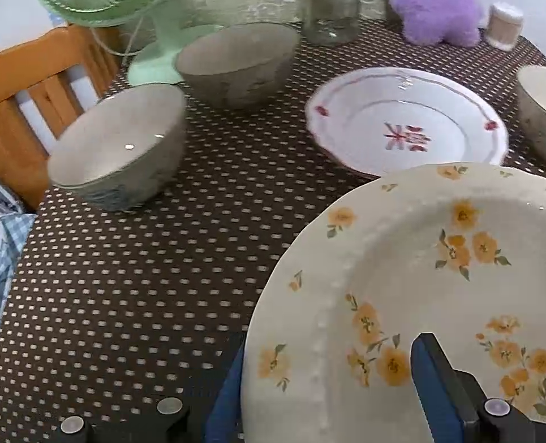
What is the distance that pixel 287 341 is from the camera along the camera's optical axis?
10.4cm

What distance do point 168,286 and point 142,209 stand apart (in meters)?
0.09

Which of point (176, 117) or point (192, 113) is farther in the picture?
point (192, 113)

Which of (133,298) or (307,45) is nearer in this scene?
(133,298)

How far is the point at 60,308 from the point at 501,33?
0.64 m

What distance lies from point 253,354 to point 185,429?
3.6 cm

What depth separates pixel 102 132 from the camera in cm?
28.3

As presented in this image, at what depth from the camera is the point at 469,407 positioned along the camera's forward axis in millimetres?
64

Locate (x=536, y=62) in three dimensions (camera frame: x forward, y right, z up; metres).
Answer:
(0.384, 0.394, 0.264)

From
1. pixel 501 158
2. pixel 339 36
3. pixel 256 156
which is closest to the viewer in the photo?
pixel 501 158

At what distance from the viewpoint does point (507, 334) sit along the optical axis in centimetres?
11.7

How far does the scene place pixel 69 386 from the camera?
200 millimetres

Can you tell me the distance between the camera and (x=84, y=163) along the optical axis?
0.27 metres

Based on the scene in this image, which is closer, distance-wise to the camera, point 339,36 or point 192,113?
point 192,113

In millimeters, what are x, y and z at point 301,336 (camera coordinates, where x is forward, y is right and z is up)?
(104, 8, -36)

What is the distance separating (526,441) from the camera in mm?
48

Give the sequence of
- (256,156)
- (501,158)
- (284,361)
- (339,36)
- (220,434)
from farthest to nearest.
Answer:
(339,36), (256,156), (501,158), (284,361), (220,434)

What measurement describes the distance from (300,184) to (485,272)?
167 mm

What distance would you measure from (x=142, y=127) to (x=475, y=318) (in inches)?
11.51

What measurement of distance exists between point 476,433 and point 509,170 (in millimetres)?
137

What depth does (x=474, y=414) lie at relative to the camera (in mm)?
61

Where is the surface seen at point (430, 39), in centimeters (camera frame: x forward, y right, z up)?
(40.0, 20.6, 26.0)

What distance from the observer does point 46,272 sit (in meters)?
0.27
